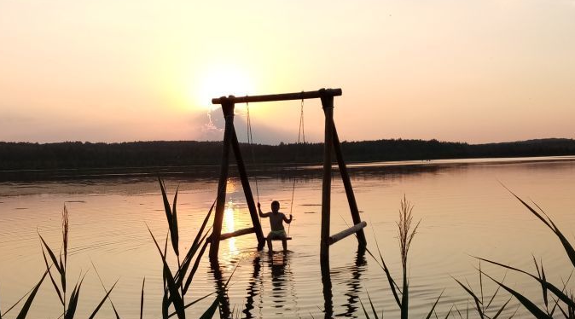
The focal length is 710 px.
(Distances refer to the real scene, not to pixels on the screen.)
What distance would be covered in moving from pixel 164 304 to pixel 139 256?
38.2 feet

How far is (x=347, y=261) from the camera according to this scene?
14.3m

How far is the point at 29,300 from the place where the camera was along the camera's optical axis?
4251mm

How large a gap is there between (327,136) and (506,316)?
6259 mm

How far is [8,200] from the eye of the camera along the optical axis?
31.2 m

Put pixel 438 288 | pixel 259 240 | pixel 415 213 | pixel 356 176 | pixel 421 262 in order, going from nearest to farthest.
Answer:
pixel 438 288 < pixel 421 262 < pixel 259 240 < pixel 415 213 < pixel 356 176

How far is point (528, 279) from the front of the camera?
11640 millimetres

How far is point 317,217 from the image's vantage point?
22.5 meters

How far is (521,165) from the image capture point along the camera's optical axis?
210 ft

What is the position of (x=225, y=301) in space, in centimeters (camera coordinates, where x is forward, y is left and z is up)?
(1058, 91, -209)

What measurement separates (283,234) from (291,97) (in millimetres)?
2908

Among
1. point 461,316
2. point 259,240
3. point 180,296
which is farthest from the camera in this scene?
point 259,240

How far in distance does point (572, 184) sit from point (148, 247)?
77.2 feet

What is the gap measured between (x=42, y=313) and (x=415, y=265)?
6.56 m

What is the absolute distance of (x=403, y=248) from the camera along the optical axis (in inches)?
163

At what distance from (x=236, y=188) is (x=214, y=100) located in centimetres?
2739

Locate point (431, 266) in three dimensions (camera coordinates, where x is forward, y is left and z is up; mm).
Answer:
(13034, -2629, -1955)

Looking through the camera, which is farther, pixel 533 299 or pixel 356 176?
pixel 356 176

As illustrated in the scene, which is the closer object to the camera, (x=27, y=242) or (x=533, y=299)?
(x=533, y=299)

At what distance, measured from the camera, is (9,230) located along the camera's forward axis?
2018cm

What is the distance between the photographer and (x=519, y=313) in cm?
907

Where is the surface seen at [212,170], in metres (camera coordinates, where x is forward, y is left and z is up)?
(72.39, 7.58, -1.07)

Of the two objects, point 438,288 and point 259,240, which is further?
point 259,240
